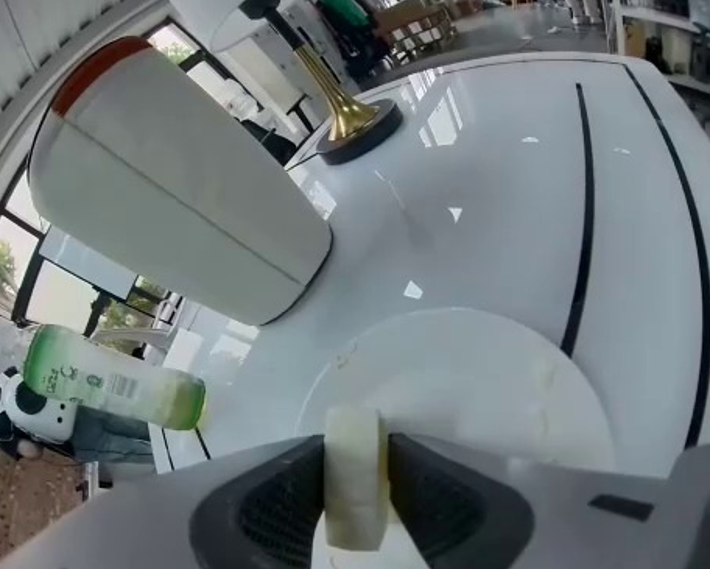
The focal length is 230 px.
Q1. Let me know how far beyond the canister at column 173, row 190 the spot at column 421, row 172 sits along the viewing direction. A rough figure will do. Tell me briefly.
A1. Estimated 9 cm.

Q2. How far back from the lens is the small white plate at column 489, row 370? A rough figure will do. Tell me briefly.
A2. Roughly 9 cm.

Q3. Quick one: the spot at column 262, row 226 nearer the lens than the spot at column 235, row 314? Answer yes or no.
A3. yes

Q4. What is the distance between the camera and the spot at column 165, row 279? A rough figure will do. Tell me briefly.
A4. 15 cm.

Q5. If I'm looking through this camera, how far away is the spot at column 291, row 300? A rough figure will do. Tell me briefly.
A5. Its depth is about 19 cm.

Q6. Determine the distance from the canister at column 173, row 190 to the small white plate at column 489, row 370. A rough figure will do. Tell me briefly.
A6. Around 19 cm, point to point.

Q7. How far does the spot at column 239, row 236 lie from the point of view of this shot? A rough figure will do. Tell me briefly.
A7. I'd say 15 cm.

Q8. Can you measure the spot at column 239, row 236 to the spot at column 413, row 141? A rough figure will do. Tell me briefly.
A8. Approximately 21 cm.

